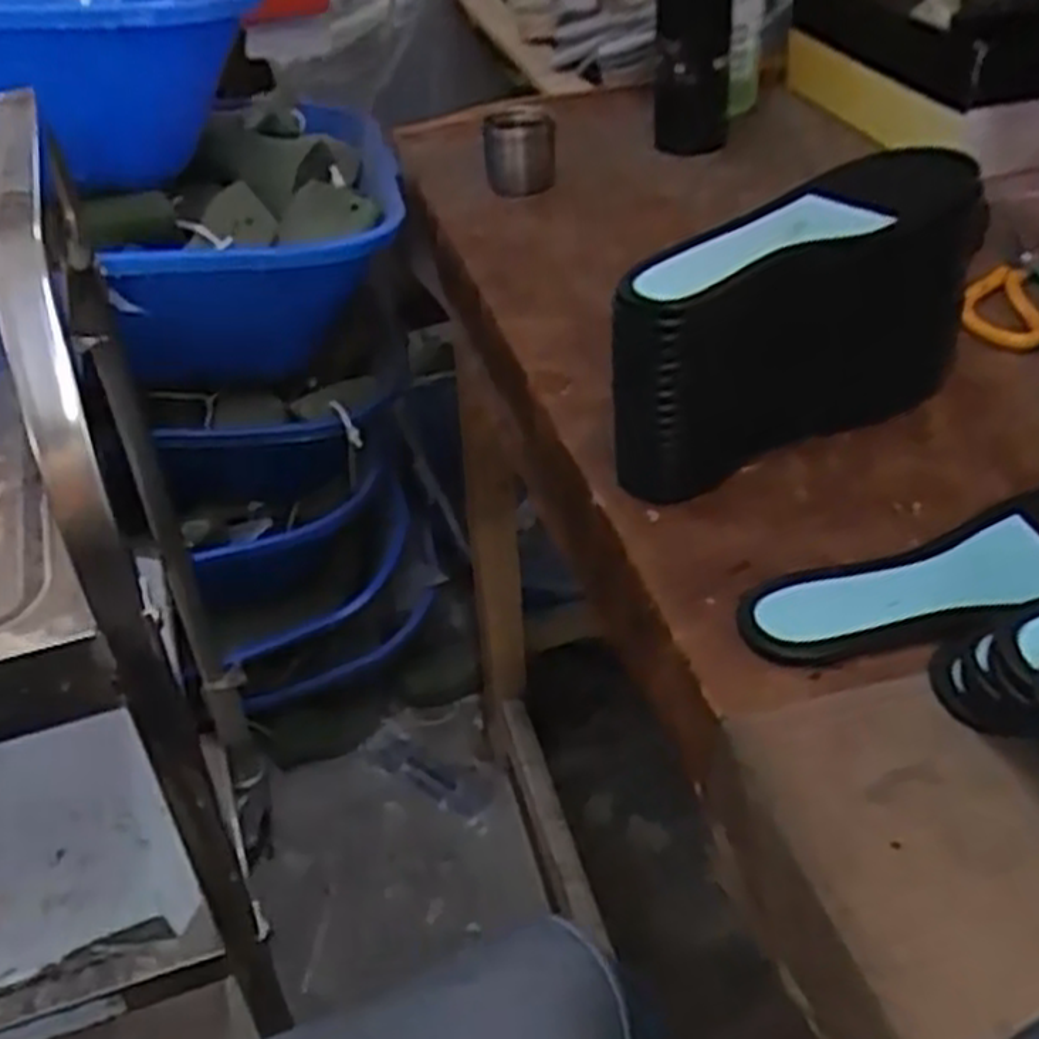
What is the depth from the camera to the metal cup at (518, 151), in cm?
92.9
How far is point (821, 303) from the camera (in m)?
0.568
